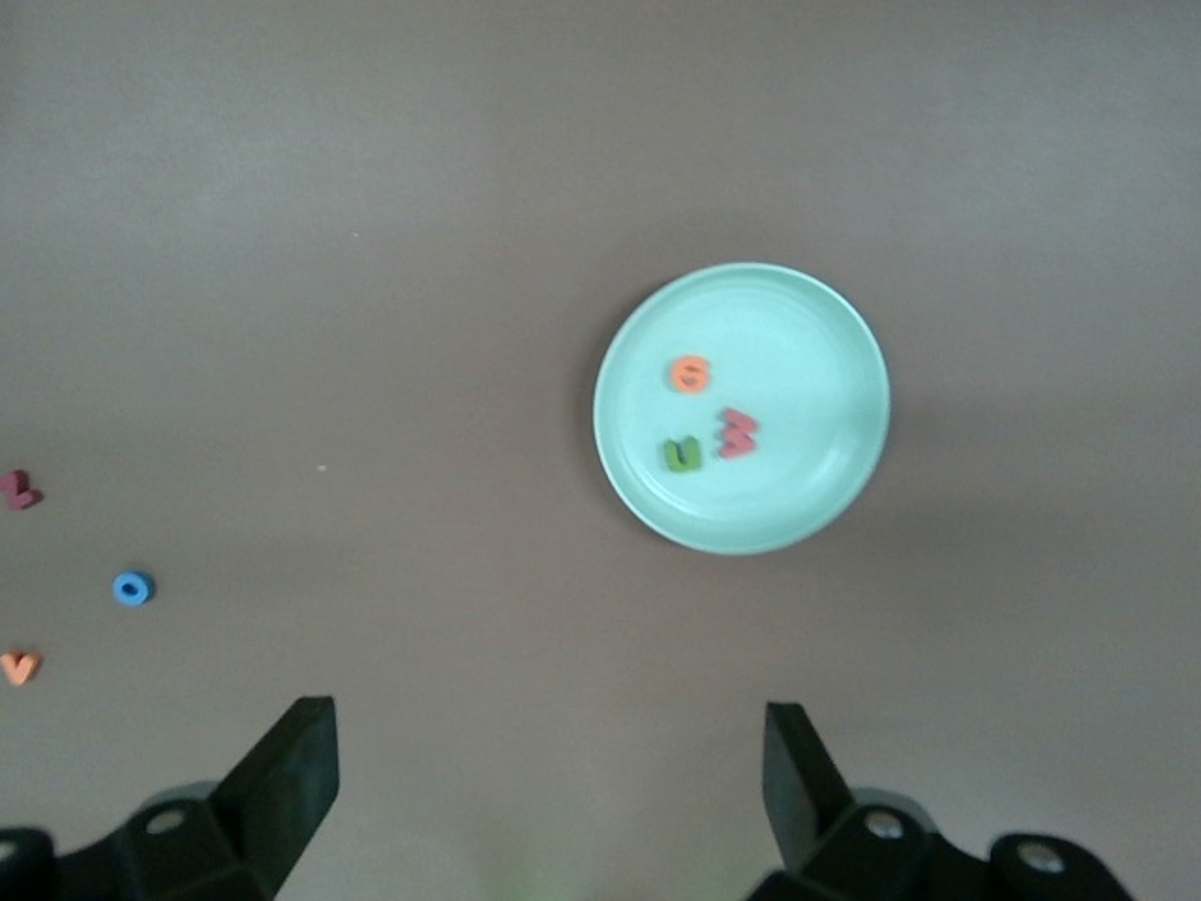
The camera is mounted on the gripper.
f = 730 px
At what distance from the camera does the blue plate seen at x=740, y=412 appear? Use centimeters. 50.7 cm from the camera.
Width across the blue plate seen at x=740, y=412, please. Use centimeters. The blue plate seen at x=740, y=412: about 19.9 cm.
